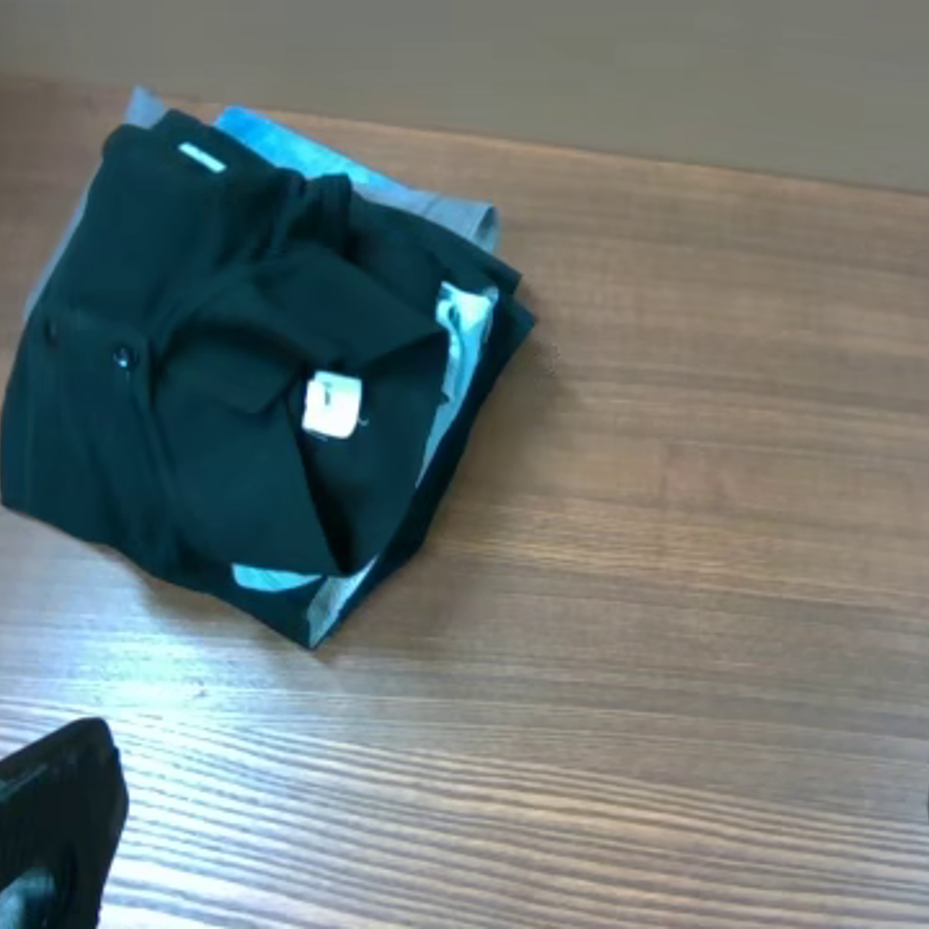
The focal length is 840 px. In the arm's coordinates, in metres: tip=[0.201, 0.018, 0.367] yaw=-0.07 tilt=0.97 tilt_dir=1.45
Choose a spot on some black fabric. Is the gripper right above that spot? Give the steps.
Black fabric: at (238, 282)
Where the gripper would land: (483, 900)
Gap right in the picture ≈ -0.127 m
Gap up in the picture ≈ 0.252 m
Picture right, in the arm's axes = (cos(yaw), sin(yaw)) = (cos(-0.07), sin(-0.07)) = (0.998, -0.070)
Picture up, in the arm's axes = (-sin(yaw), cos(yaw)) = (0.070, 0.998)
Move = gap right × picture right + gap up × picture up = -0.127 × (0.998, -0.070) + 0.252 × (0.070, 0.998) = (-0.109, 0.260) m
New position = tip + move = (0.201, 0.018) + (-0.109, 0.260) = (0.092, 0.278) m
Length of the move = √((-0.109)² + 0.260²) = 0.282 m
Lined up (within 0.02 m)? 0.282 ≥ 0.02, so no
